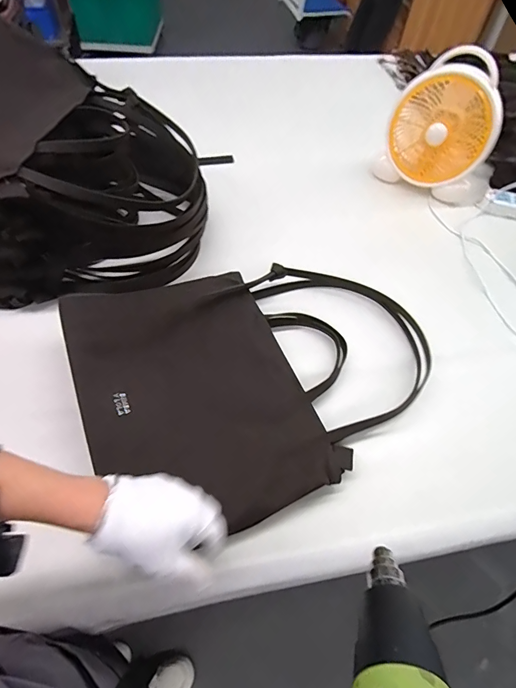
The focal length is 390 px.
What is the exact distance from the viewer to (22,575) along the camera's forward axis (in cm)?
41.2

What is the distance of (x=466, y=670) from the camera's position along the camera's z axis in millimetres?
1015

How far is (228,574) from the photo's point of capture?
43.7 cm

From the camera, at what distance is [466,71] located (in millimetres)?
743

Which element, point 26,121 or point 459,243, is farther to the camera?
point 459,243

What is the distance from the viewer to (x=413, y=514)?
502mm

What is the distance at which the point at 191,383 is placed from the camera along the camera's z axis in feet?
1.82

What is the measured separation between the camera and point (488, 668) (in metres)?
0.99

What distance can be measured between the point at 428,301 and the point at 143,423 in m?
0.54

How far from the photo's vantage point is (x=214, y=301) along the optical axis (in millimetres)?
630

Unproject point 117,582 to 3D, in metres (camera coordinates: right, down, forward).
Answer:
(-0.160, 0.273, 0.428)

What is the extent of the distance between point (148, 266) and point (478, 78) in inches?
26.87

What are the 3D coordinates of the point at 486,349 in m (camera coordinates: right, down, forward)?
(0.389, 0.012, 0.666)

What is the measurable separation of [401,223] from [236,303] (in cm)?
42.2

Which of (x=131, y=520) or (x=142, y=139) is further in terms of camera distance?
(x=142, y=139)

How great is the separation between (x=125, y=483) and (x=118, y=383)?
0.654ft

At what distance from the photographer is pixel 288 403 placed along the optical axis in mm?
557

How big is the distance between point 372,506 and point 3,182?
648 mm

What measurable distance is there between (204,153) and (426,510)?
0.82 meters

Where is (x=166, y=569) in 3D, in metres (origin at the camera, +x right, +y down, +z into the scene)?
(-0.081, 0.199, 0.329)

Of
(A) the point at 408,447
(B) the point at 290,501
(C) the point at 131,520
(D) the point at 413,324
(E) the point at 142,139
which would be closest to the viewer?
(C) the point at 131,520

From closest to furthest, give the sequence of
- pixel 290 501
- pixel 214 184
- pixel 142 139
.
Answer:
pixel 290 501, pixel 142 139, pixel 214 184

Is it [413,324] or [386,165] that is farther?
[386,165]
